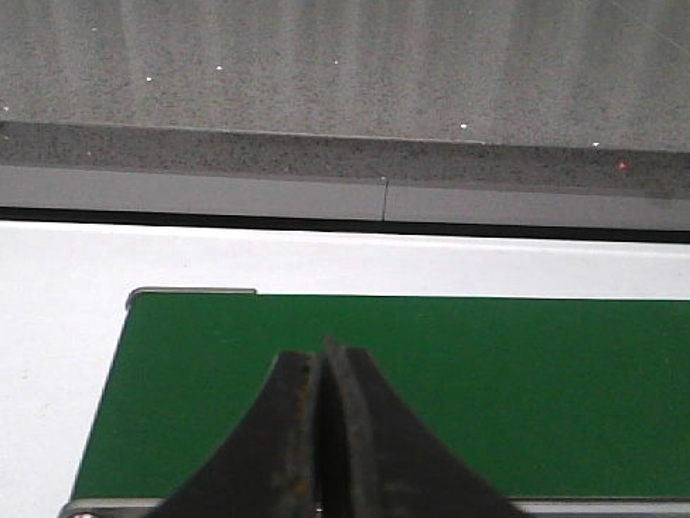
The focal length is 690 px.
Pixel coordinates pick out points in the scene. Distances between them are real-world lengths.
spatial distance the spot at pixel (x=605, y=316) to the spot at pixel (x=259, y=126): 31cm
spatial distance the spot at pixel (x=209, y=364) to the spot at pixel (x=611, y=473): 21cm
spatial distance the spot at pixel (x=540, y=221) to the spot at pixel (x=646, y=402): 28cm
